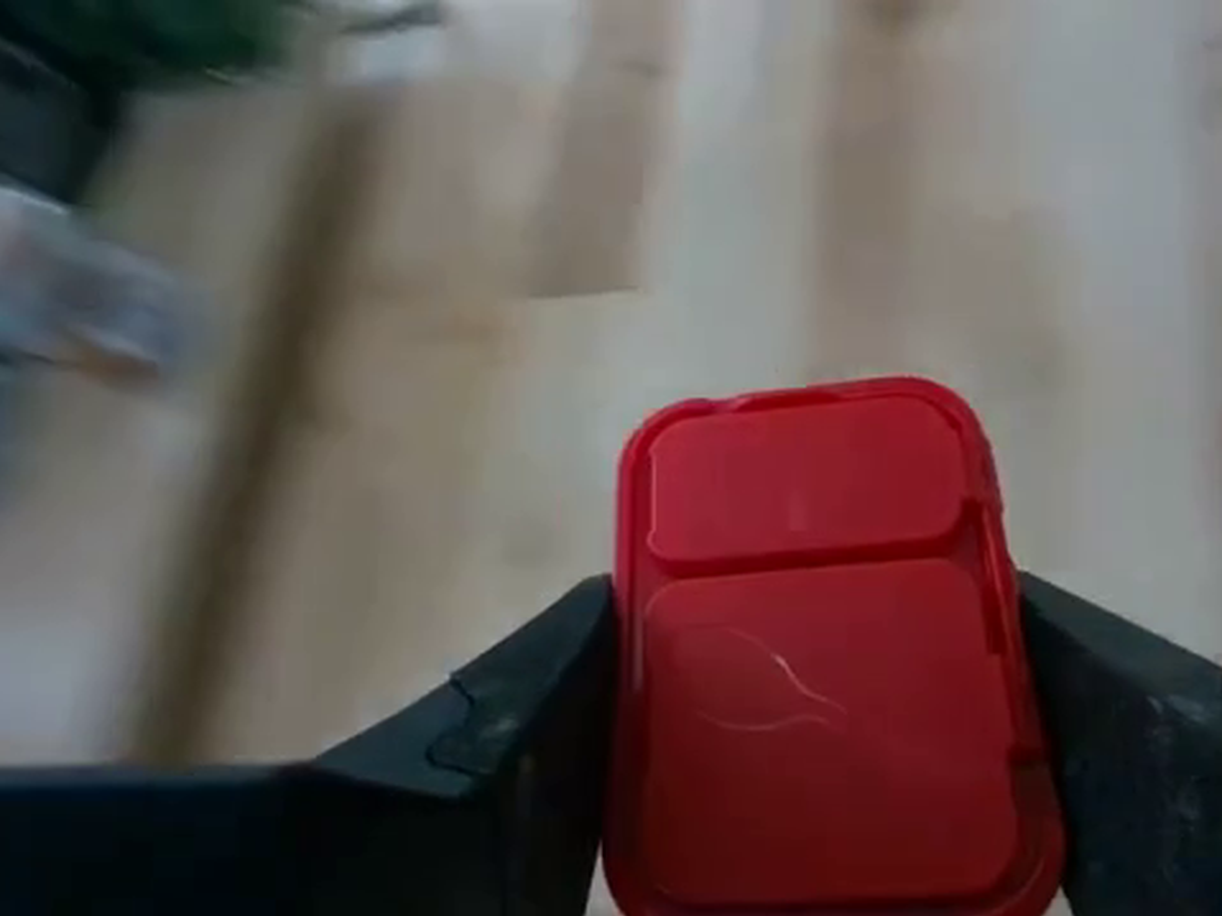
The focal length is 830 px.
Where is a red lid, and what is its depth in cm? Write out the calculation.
Pixel: (835, 789)
Endpoints: (630, 650), (1022, 647)
Apparent span = sqrt((1022 - 630)^2 + (650 - 647)^2) = 392 px
Actual span ≈ 4.3 cm
Depth = focal length * actual span / apparent span = 830 * 4.3 / 392 = 9.1 cm
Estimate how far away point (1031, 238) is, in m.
0.243
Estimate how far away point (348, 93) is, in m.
0.353
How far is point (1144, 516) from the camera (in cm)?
20.8
